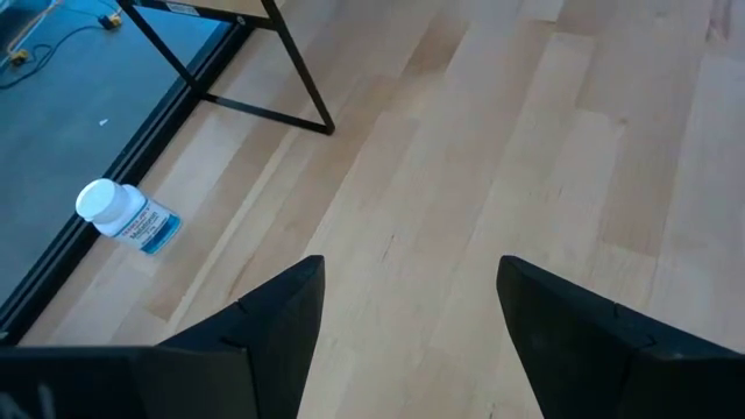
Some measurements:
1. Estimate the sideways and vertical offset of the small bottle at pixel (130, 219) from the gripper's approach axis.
Move 24.4 cm left and 7.2 cm down.
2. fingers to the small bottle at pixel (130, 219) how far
Something like 34.6 cm.
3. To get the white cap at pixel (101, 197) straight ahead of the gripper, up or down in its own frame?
Move down.
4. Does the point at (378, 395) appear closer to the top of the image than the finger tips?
No.
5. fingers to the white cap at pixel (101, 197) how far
Something like 34.6 cm.
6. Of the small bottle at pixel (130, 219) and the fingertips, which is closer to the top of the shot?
The small bottle at pixel (130, 219) is nearer the top of the shot than the fingertips.
